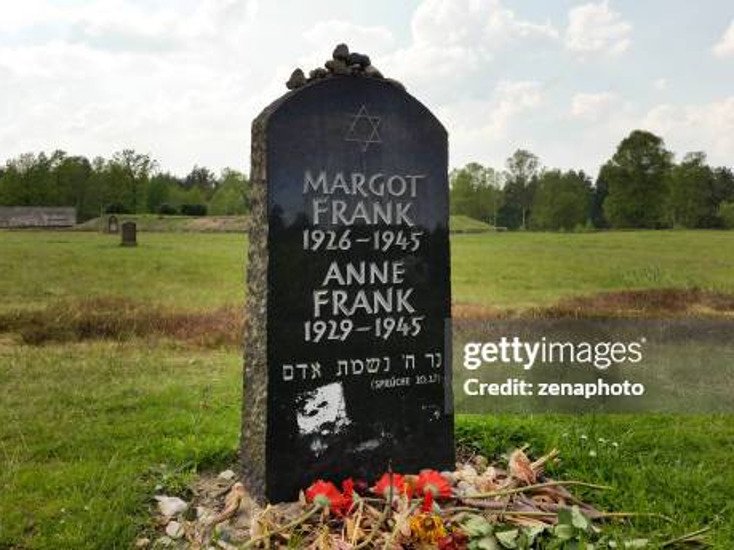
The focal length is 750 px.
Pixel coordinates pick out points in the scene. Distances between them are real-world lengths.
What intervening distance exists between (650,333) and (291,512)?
873 cm

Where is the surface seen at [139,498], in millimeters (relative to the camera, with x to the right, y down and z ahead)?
(-1529, 1501, 5054)

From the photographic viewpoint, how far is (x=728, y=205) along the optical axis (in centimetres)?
7626

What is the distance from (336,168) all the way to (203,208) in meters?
65.2

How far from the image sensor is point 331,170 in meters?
4.98

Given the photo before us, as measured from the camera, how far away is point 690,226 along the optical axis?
7407 cm

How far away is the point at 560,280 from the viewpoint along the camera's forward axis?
20.0 metres

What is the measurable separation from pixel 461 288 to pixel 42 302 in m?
8.99

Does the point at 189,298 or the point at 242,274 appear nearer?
the point at 189,298

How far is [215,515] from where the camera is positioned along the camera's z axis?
15.8 ft

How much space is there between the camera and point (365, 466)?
204 inches

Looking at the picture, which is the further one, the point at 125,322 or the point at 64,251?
the point at 64,251

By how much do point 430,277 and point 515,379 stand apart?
12.7 ft

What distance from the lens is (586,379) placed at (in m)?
8.89

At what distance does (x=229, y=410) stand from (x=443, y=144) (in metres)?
3.46

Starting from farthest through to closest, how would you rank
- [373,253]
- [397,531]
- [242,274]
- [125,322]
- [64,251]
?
[64,251] > [242,274] > [125,322] > [373,253] > [397,531]

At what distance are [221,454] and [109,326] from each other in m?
6.00

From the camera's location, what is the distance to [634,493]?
16.7ft

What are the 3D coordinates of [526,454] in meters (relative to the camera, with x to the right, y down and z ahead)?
(1.23, 1.39, 5.84)

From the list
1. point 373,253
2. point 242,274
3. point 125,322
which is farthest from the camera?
point 242,274

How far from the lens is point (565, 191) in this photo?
79.6 meters

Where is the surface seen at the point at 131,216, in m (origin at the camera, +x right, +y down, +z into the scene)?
(-18.42, -4.57, 58.81)

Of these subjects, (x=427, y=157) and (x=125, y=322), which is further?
(x=125, y=322)
